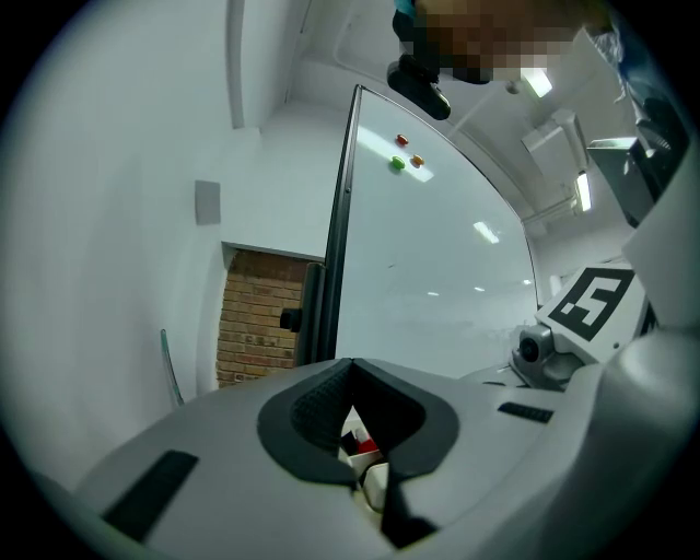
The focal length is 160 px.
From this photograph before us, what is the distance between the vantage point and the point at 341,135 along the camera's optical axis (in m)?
1.16

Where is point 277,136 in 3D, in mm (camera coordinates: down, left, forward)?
(-1084, 551, 952)

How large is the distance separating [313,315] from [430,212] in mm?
263

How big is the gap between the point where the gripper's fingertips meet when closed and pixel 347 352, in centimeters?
5.9

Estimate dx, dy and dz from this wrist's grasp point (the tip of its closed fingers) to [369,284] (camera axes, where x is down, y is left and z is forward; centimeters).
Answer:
(-4.7, -1.4, 7.8)

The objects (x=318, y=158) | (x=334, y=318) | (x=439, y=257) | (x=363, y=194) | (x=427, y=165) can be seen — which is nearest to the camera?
(x=334, y=318)

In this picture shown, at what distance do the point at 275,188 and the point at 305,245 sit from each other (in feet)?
1.38

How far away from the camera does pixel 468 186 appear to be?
0.39 m

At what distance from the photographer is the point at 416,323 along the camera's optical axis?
0.682 feet

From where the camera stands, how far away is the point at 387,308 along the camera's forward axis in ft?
0.63

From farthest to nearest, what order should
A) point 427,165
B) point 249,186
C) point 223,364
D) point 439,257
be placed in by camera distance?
point 249,186 → point 223,364 → point 427,165 → point 439,257

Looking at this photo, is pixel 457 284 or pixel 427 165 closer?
pixel 457 284

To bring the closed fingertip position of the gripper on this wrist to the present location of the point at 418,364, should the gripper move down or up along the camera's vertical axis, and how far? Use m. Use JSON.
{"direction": "down", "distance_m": 0.061}

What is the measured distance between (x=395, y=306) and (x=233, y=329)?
947 mm

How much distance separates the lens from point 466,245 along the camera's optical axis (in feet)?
0.99

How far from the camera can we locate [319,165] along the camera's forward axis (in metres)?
1.03

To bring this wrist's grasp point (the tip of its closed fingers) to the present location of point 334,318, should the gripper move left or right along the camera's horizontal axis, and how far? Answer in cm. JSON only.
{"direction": "left", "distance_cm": 2.4}

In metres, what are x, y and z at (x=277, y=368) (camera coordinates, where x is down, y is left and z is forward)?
(0.501, 0.413, 0.825)

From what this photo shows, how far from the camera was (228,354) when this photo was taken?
0.74 meters

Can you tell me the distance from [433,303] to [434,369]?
9.8 centimetres

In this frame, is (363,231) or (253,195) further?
(253,195)

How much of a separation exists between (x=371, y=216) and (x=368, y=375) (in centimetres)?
18.7

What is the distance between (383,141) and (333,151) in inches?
44.15

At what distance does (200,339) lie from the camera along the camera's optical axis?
0.60 metres

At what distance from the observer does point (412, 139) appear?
317 millimetres

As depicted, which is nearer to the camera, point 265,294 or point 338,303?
point 338,303

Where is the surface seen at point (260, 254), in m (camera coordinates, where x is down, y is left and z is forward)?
(-0.152, 0.538, 0.916)
